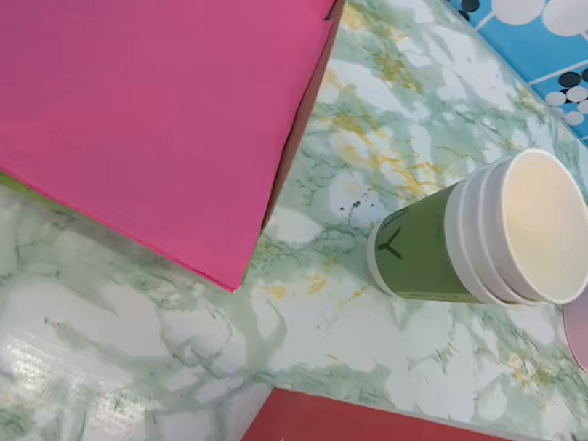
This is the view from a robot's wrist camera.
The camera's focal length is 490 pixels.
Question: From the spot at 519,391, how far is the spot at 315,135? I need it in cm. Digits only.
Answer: 30.3

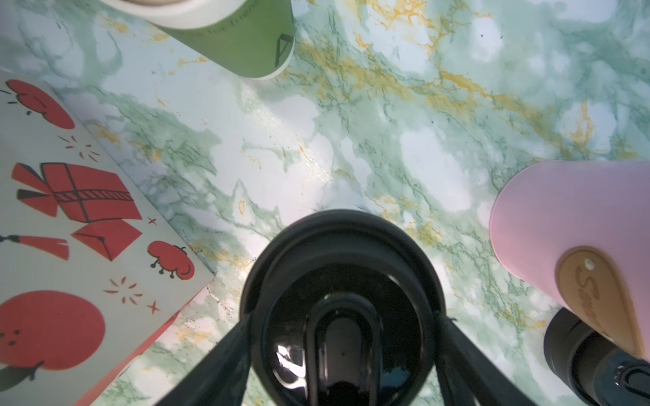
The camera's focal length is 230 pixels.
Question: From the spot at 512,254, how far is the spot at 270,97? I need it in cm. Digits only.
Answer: 23.7

